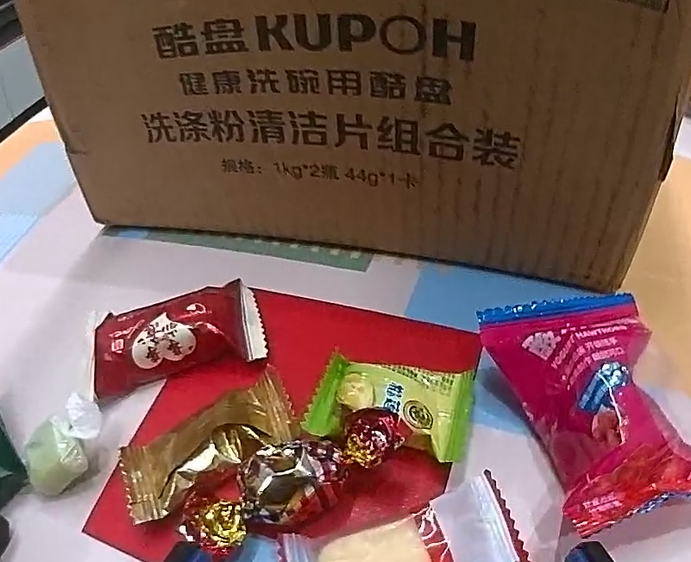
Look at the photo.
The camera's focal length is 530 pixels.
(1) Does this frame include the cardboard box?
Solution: Yes.
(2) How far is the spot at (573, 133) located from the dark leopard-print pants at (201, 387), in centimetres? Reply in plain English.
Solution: This photo doesn't show any dark leopard-print pants.
